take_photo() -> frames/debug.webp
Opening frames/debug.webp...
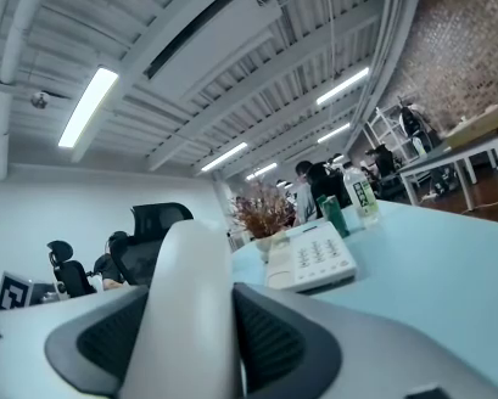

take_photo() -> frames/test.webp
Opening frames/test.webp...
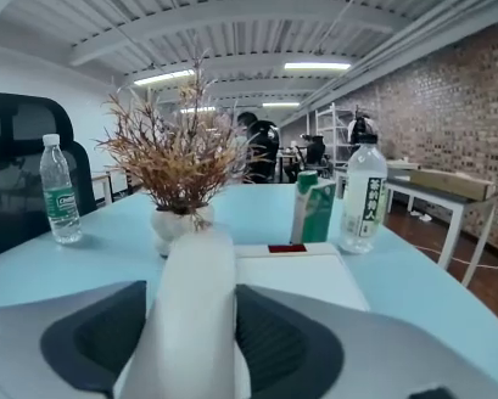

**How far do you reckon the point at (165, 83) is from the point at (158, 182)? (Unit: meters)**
4.6

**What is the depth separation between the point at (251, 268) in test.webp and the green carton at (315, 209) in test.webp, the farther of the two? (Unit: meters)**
0.1

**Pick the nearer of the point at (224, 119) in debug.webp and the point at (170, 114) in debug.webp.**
point at (170, 114) in debug.webp

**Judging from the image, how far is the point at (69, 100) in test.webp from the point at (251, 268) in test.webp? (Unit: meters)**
3.7

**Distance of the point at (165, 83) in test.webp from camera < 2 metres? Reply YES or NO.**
NO

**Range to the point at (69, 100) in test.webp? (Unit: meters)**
1.8

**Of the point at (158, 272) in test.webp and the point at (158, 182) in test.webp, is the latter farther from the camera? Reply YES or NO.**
NO

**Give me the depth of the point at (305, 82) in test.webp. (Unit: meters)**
4.8

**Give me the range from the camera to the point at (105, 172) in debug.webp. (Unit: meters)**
2.6

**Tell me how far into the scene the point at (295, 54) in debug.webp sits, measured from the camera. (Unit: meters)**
2.5

